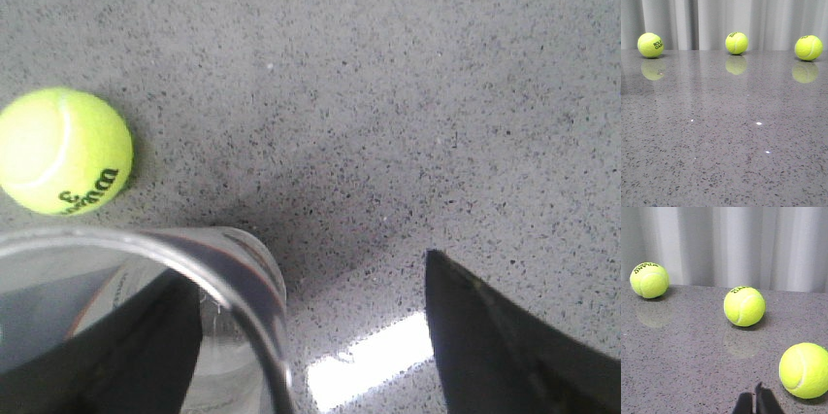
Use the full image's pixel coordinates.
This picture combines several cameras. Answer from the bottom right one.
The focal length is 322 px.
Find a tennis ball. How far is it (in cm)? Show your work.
Location: (806, 371)
Edge pixels: (807, 342), (807, 399)
Apparent span = 399 − 342 = 57 px
Real span ≈ 6.6 cm
Depth = focal length × real span ÷ apparent span = 322 × 6.6 ÷ 57 = 37.3 cm
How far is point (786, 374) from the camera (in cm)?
38.0
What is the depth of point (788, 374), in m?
0.376
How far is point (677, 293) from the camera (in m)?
0.642
